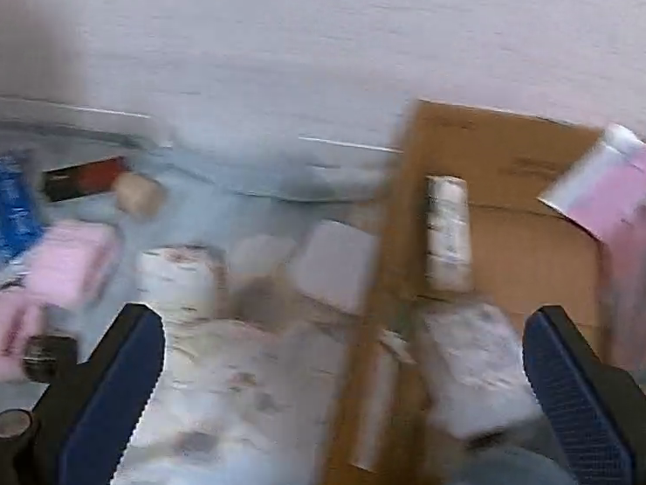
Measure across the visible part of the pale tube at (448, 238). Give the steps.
Real span ≈ 7.7 cm
Edges: (448, 176), (448, 295)
Span in the image = 295 - 176 = 119 px
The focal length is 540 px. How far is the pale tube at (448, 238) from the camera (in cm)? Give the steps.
Depth = focal length · real span / span in the image = 540 · 7.7 / 119 = 34.9 cm
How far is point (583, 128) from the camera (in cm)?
32.6
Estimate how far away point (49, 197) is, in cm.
40.2
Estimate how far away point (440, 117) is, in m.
0.340
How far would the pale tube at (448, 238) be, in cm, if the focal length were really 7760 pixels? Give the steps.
Depth = focal length · real span / span in the image = 7760 · 7.7 / 119 = 502.1 cm
